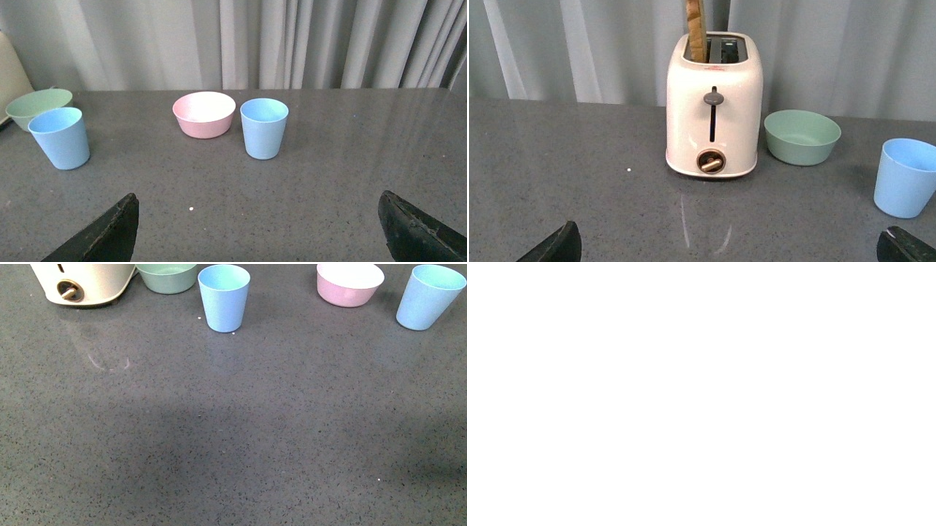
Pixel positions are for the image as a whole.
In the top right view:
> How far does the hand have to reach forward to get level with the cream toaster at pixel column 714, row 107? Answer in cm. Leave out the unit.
35.9
